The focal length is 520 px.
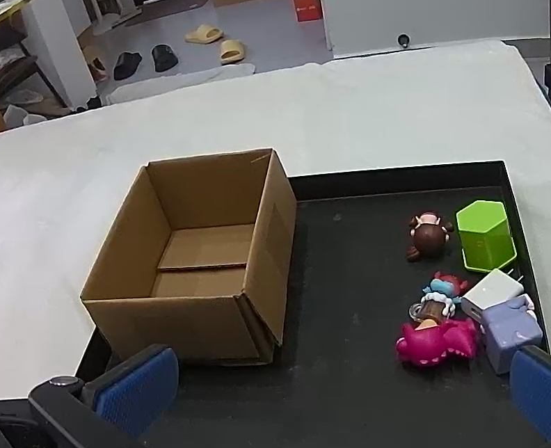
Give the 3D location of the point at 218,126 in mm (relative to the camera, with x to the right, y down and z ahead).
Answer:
(-91, -154, 813)

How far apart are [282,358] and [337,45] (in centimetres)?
161.2

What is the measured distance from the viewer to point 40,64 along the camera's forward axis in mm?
1895

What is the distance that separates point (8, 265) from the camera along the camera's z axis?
679 millimetres

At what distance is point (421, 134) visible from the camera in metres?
0.653

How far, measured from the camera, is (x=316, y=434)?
385mm

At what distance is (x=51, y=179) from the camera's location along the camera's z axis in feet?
2.735

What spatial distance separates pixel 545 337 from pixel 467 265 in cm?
11.9

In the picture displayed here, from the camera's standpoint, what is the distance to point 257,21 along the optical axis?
2.490 metres

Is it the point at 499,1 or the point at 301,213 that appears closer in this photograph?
the point at 301,213

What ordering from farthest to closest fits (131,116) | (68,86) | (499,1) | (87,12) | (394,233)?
(87,12) → (68,86) → (499,1) → (131,116) → (394,233)

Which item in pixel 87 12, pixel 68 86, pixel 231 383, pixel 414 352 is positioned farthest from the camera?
pixel 87 12

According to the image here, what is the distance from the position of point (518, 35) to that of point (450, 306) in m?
1.597

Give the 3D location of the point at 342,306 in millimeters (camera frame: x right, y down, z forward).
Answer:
(61, 76, 475)

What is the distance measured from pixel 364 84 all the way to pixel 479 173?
32.2cm

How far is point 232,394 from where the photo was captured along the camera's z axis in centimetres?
43.2

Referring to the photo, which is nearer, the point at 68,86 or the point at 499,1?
the point at 499,1

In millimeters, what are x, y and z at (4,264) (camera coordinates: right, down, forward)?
(-395, 57, 682)

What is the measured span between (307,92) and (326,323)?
0.468 metres

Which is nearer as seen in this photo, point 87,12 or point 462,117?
point 462,117

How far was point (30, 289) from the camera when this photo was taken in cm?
62.2

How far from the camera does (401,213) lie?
1.787 ft

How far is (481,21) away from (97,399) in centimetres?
187.9
